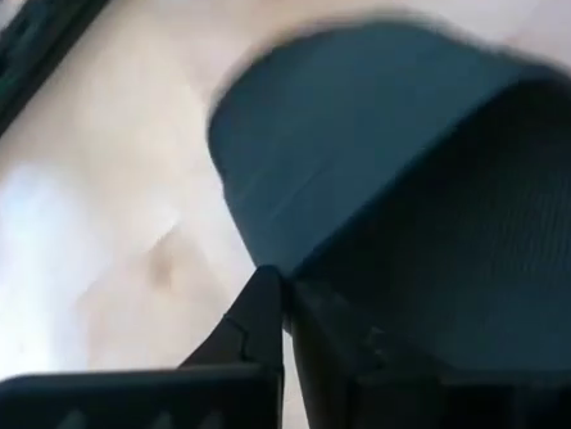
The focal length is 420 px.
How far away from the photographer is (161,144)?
0.814ft

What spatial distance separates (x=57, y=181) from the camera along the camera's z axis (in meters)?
0.29

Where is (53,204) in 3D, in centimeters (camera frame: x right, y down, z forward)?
(-16.7, -0.7, 28.5)

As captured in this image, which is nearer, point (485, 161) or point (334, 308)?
point (334, 308)

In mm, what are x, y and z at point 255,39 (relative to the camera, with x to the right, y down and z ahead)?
(-17, -99, 235)

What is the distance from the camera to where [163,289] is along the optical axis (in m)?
0.22

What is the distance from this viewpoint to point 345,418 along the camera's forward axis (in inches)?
2.53

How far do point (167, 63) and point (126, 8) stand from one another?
8.2 cm

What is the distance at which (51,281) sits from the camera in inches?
10.39

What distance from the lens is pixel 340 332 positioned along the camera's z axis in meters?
0.07

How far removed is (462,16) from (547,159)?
0.08 m

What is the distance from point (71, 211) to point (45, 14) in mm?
163

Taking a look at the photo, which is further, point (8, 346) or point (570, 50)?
point (8, 346)

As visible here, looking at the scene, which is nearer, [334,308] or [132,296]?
[334,308]

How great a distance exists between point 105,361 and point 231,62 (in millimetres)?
185

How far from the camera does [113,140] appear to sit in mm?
271

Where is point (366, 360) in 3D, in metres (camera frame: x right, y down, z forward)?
(0.012, 0.022, 0.063)

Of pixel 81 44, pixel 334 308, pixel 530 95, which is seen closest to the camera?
pixel 334 308

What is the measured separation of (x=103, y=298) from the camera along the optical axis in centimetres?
23.7

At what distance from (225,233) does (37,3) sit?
276 mm

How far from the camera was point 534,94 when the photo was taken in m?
0.14

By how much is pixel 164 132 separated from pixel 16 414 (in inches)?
9.11

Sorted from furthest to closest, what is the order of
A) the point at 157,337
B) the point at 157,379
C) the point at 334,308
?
1. the point at 157,337
2. the point at 334,308
3. the point at 157,379
